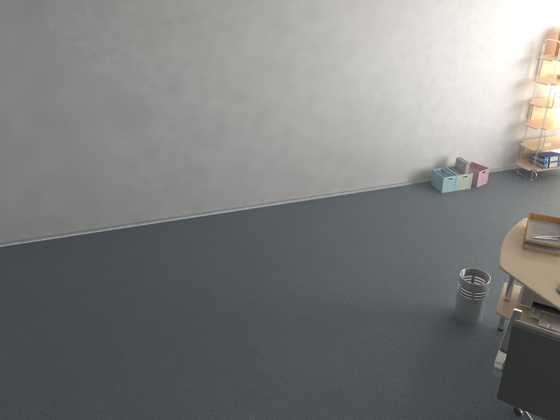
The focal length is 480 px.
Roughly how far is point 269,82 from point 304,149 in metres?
0.82

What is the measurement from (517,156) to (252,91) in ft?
11.3

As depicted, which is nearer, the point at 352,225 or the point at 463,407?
the point at 463,407

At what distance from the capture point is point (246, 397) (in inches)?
122

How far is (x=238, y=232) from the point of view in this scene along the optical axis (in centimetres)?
492

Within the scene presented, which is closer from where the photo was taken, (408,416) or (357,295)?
(408,416)

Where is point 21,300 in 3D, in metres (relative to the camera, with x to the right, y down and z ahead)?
(-2.18, 0.76, 4.07)

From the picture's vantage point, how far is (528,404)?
7.60ft

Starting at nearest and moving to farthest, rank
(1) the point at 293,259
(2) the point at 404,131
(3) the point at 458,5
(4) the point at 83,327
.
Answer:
(4) the point at 83,327 → (1) the point at 293,259 → (3) the point at 458,5 → (2) the point at 404,131

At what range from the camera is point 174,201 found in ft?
16.8

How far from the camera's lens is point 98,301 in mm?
4017

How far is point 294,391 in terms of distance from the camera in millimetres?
3115

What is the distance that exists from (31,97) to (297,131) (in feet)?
8.34

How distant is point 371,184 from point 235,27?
233 centimetres

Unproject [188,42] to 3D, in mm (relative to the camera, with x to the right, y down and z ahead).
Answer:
(-837, -1542, 4460)

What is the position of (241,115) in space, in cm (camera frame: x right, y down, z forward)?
(-39, -96, 489)

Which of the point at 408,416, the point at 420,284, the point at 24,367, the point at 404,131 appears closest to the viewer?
the point at 408,416

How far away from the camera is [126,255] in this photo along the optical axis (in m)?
4.63

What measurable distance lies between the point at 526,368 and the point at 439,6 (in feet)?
12.7

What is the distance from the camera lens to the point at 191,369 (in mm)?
3315

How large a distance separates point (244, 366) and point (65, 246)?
2.50 m

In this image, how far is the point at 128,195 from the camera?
4980mm

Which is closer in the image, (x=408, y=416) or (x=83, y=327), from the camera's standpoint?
(x=408, y=416)
